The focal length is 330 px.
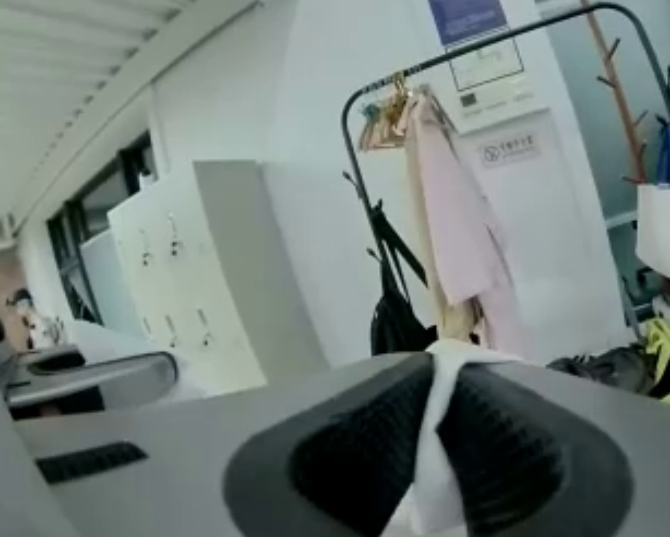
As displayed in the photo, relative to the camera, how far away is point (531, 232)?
125.4 cm

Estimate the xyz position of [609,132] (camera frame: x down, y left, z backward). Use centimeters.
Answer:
(-64.5, -136.3, -117.5)

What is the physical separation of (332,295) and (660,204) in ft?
5.038

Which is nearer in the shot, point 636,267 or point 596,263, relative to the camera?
point 596,263

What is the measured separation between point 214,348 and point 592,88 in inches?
91.74

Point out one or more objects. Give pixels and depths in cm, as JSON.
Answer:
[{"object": "clothes rack", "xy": [555, 20], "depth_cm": 64.3}]

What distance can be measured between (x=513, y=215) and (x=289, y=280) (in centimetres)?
121.2

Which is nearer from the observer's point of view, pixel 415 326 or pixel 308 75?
pixel 415 326

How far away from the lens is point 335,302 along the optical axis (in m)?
1.834

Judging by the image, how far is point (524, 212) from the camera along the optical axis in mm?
1243

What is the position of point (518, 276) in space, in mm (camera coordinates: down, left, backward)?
(63, -806, -1341)

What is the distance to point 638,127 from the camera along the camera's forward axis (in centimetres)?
108.5

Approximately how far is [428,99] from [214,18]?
1.605m

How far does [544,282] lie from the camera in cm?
128.8

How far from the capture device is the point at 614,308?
115.8cm

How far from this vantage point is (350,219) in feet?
5.355

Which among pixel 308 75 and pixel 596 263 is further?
pixel 308 75

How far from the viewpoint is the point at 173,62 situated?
6.485ft
